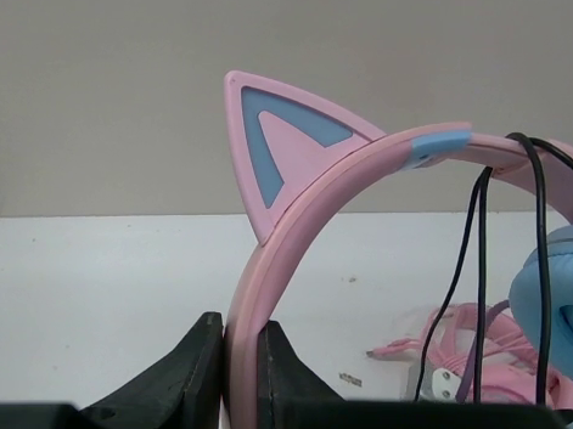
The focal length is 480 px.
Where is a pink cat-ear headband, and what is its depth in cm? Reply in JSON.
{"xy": [304, 153], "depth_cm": 13.9}
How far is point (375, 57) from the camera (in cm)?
60.1
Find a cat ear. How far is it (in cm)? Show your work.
Location: (288, 134)
Edge pixels: (225, 78), (315, 179)
Size in the image = sqrt((315 - 225)^2 + (179 - 78)^2) = 135 px
Physical size ≈ 3.9 cm
Distance = focal length * physical size / size in the image = 480 * 3.9 / 135 = 13.9 cm
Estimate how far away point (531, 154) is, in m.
0.158
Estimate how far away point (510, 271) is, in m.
0.755
